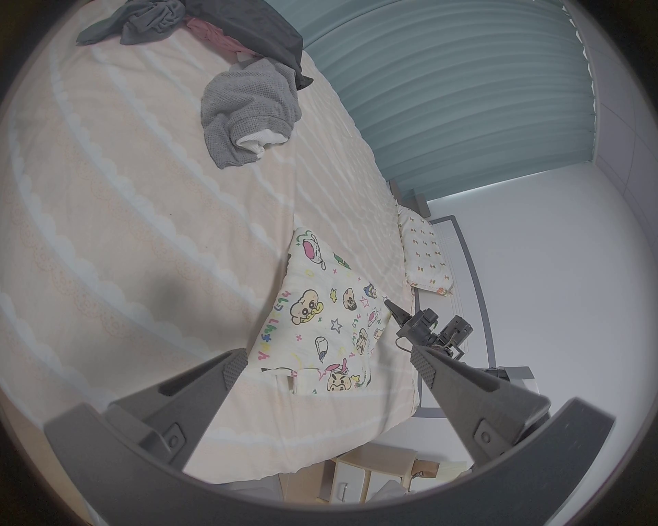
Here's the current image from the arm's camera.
[request] So how far away from us is the surface at (418,317) in this picture?
[reply] Its depth is about 36.9 cm.
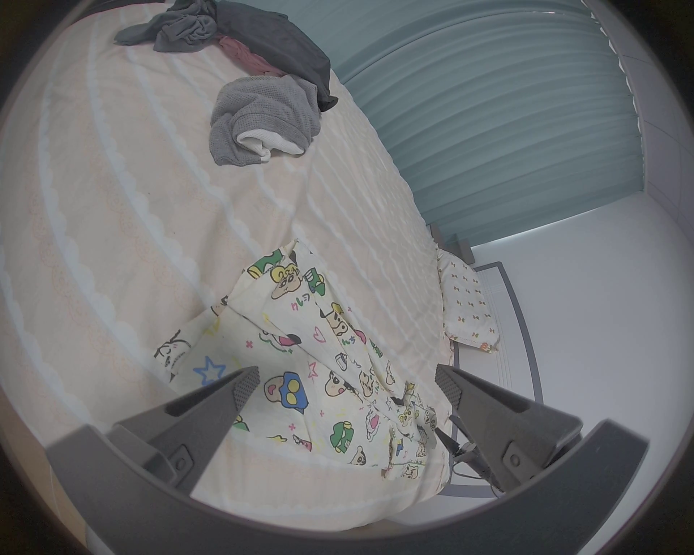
[request] So how far away from us is the surface at (262,397) in this picture?
[reply] Its depth is about 14.6 cm.
